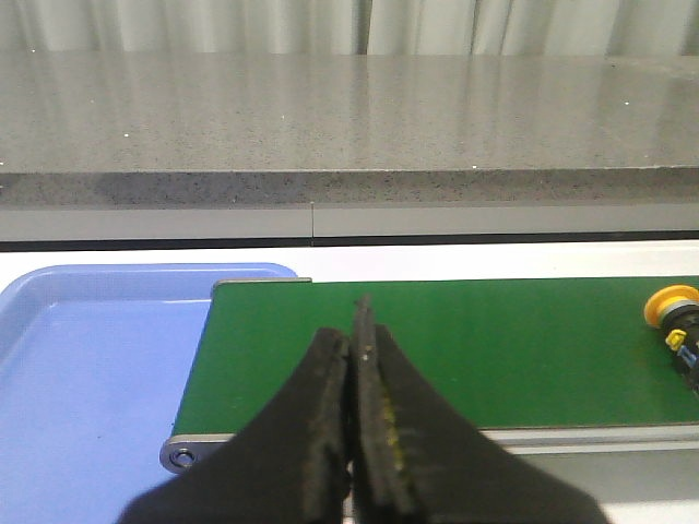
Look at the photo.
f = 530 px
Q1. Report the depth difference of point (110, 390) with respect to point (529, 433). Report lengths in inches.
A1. roughly 4.2 inches

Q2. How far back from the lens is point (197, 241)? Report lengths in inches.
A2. roughly 23.9 inches

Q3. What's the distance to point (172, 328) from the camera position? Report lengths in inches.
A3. roughly 18.9 inches

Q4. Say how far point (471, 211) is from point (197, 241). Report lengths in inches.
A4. roughly 12.2 inches

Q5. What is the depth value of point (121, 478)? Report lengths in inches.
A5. roughly 13.8 inches

